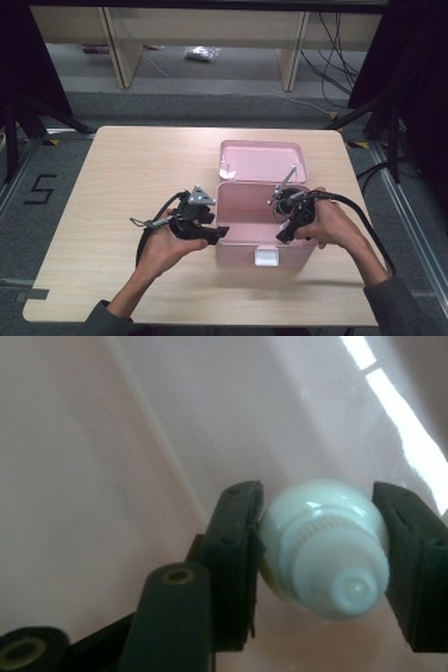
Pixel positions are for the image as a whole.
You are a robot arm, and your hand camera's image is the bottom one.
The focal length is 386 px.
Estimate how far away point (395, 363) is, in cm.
17.9
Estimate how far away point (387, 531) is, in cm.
9.1
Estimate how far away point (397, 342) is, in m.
0.178
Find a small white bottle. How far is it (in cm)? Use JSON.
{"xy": [324, 547], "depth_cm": 7.5}
